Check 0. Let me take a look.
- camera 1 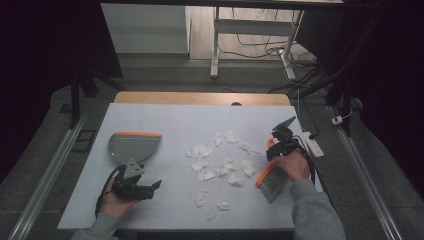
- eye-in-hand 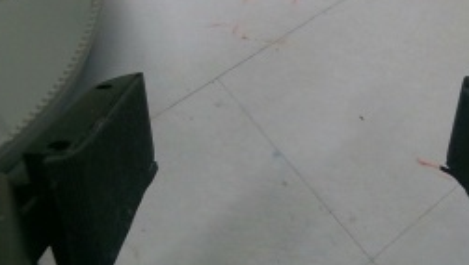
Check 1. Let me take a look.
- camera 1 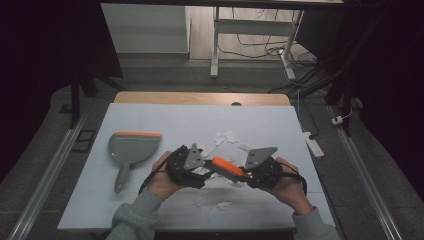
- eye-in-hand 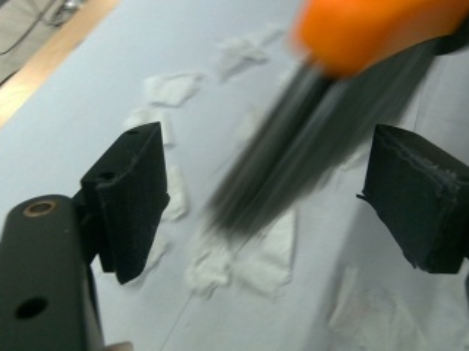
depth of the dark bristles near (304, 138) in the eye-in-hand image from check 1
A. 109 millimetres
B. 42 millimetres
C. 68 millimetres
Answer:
A. 109 millimetres
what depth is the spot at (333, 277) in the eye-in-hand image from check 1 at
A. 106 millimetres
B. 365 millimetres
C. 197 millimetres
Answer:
C. 197 millimetres
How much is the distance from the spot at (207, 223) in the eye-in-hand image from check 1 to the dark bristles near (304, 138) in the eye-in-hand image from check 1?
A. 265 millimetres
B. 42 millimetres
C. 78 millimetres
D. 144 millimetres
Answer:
D. 144 millimetres
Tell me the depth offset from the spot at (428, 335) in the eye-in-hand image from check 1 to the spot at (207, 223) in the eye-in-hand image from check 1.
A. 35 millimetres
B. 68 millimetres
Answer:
B. 68 millimetres
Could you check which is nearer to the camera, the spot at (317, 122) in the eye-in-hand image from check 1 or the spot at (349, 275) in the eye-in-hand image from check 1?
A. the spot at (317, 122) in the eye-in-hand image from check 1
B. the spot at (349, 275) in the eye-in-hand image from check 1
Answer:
A. the spot at (317, 122) in the eye-in-hand image from check 1
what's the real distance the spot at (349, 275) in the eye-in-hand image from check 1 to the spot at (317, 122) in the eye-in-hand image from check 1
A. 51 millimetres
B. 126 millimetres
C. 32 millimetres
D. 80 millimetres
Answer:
B. 126 millimetres
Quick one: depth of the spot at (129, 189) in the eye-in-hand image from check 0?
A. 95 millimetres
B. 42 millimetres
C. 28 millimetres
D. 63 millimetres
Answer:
A. 95 millimetres
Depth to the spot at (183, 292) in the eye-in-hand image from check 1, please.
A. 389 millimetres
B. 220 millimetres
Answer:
B. 220 millimetres
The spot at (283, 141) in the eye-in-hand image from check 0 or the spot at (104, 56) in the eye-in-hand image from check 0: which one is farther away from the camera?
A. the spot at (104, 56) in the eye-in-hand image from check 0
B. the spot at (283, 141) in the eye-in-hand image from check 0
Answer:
A. the spot at (104, 56) in the eye-in-hand image from check 0
